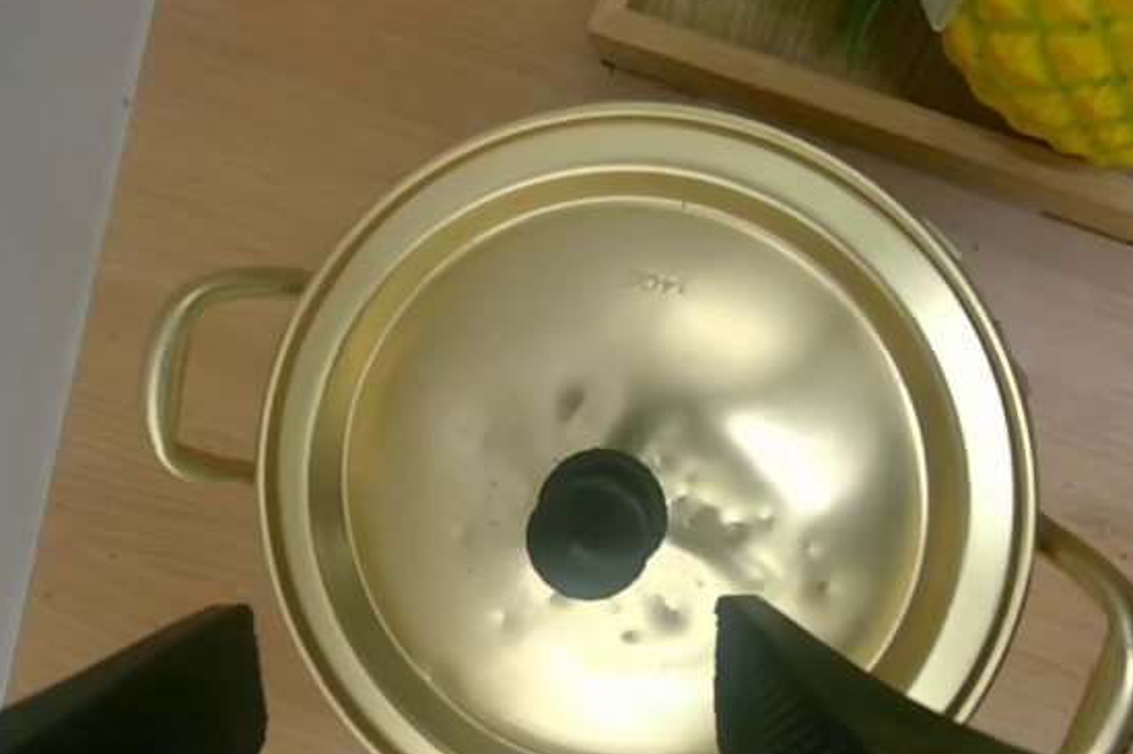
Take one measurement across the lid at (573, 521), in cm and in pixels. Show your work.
Real size ≈ 17.0 cm
Edge pixels: (323, 687), (956, 269)
Apparent size = √((956 − 323)² + (687 − 269)²) = 759 px
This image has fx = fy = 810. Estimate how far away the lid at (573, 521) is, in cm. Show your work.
Depth = focal length × real size ÷ apparent size = 810 × 17.0 ÷ 759 = 18.1 cm
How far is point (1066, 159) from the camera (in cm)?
19.4
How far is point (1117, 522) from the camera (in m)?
0.226
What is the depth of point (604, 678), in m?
0.186
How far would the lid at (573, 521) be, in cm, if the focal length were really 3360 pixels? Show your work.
Depth = focal length × real size ÷ apparent size = 3360 × 17.0 ÷ 759 = 75.3 cm
